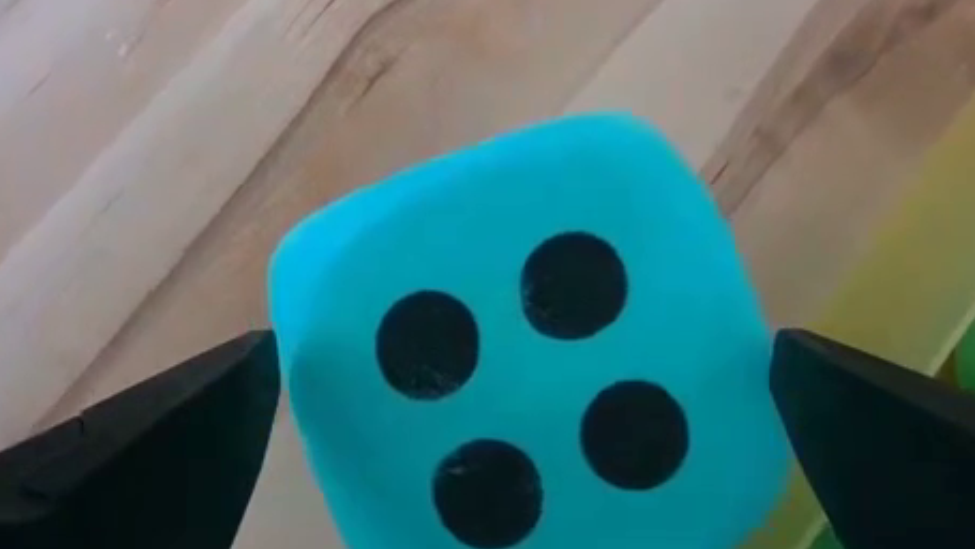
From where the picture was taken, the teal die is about 10.8 cm away.
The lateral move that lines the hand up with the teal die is 0.1 cm to the left.
